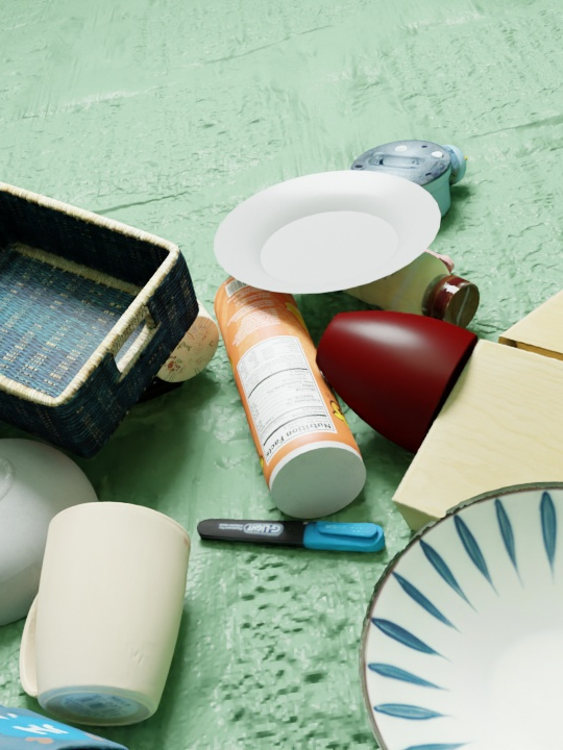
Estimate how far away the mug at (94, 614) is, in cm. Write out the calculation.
Edges: (132, 504), (77, 724)
Actual size across the line of sight: about 12.9 cm
Size in the image = sqrt((132 - 77)^2 + (724 - 504)^2) = 227 px
Focal length: about 960 px
Distance = focal length * actual size / size in the image = 960 * 12.9 / 227 = 54.6 cm
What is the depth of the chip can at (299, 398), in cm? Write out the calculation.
Edges: (233, 277), (308, 518)
Actual size across the line of sight: about 17.8 cm
Size in the image = sqrt((308 - 233)^2 + (518 - 277)^2) = 252 px
Distance = focal length * actual size / size in the image = 960 * 17.8 / 252 = 67.8 cm
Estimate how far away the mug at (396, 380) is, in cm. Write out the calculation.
Edges: (326, 326), (448, 395)
Actual size across the line of sight: about 9.4 cm
Size in the image = sqrt((448 - 326)^2 + (395 - 326)^2) = 140 px
Distance = focal length * actual size / size in the image = 960 * 9.4 / 140 = 64.5 cm
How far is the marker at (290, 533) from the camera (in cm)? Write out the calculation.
Edges: (198, 532), (384, 538)
Actual size across the line of sight: about 11.7 cm
Size in the image = sqrt((384 - 198)^2 + (538 - 532)^2) = 186 px
Distance = focal length * actual size / size in the image = 960 * 11.7 / 186 = 60.4 cm
